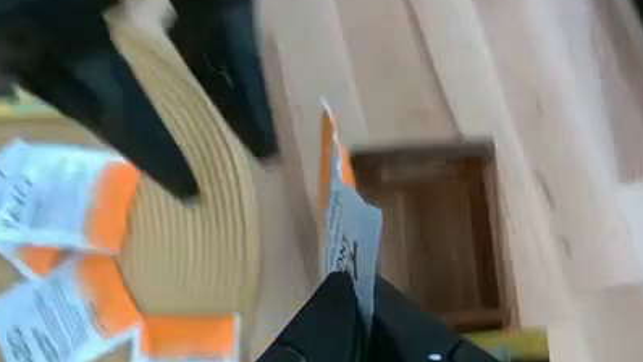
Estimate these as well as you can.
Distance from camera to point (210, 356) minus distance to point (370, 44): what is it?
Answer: -6.7 centimetres
